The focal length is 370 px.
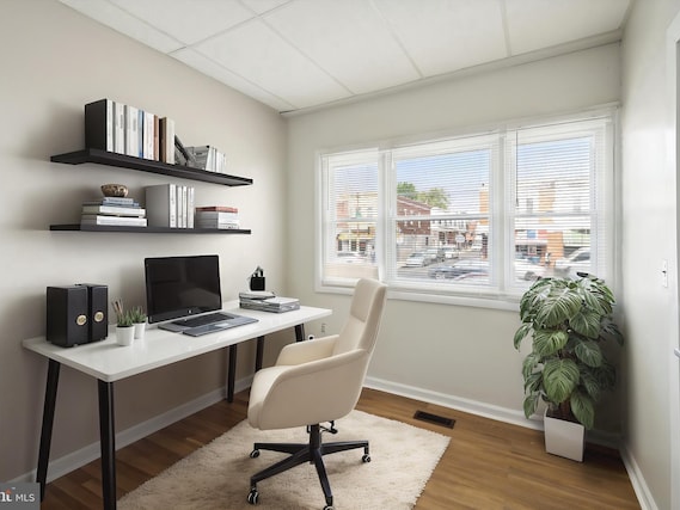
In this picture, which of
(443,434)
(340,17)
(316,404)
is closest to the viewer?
(316,404)

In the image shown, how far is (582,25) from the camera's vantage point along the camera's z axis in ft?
7.01

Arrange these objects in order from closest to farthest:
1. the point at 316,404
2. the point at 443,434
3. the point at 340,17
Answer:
the point at 316,404, the point at 340,17, the point at 443,434

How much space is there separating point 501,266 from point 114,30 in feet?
9.61

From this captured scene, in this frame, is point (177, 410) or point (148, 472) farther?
point (177, 410)

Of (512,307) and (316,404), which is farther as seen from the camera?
(512,307)

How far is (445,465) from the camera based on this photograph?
211cm

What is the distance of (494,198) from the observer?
2690 mm

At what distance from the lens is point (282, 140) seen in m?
3.59

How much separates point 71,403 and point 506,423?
8.99 ft

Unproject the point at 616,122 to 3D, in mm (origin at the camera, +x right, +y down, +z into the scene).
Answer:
(1682, -808, 2255)

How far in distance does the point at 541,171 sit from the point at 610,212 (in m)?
0.49

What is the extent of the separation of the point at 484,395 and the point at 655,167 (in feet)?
5.97

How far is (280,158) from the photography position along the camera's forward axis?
3560mm

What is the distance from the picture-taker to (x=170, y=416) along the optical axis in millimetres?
2589

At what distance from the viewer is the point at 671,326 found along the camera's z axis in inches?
57.4

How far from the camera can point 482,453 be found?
2230 millimetres

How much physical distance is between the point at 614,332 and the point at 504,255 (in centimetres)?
79

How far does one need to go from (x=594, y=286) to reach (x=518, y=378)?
0.83 meters

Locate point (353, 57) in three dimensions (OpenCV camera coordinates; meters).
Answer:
(0.09, -1.34, 2.51)

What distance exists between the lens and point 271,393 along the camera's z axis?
1.64 metres

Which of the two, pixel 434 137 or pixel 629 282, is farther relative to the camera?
pixel 434 137

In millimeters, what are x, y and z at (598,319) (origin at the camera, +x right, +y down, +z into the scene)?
(1454, 364, 2085)
